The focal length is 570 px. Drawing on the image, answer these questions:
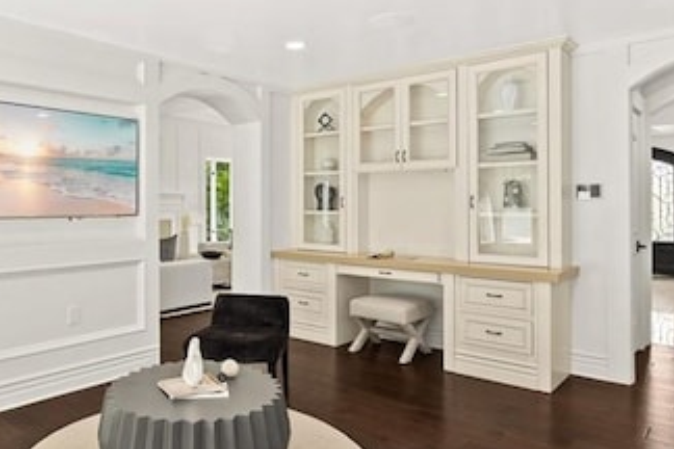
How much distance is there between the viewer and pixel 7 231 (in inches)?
131

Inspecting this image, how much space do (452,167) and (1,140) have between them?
10.9 ft

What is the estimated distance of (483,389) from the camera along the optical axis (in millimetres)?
4168

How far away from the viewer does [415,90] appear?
4978mm

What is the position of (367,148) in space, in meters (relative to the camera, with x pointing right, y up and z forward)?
(0.23, 0.69, 5.27)

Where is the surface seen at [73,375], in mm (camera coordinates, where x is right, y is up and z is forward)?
(-1790, -1026, 3664)

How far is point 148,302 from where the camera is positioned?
417cm

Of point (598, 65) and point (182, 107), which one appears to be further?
point (182, 107)

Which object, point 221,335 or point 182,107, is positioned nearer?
point 221,335

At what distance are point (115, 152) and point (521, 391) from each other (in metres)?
3.23

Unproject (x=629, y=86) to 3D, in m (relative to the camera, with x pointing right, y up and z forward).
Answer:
(1.94, 0.96, 4.34)

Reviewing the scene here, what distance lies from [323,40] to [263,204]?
5.96ft

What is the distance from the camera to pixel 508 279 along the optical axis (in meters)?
4.31

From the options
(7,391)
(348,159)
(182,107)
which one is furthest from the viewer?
(182,107)

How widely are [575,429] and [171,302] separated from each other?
172 inches

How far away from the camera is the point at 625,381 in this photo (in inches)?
174

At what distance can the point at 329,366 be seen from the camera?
14.8 ft

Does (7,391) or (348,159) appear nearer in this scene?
(7,391)

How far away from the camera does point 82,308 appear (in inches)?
147

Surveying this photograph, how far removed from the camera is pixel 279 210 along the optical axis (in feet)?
18.3

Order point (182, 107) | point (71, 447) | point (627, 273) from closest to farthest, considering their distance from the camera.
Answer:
1. point (71, 447)
2. point (627, 273)
3. point (182, 107)

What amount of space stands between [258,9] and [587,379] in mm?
3439

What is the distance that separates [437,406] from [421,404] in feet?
0.32
